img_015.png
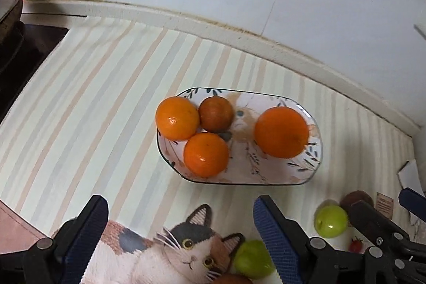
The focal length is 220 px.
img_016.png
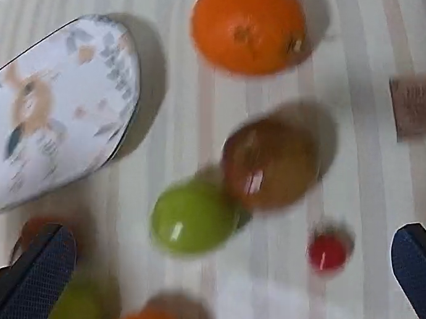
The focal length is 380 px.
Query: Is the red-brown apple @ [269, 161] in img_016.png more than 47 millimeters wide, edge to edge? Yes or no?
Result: Yes.
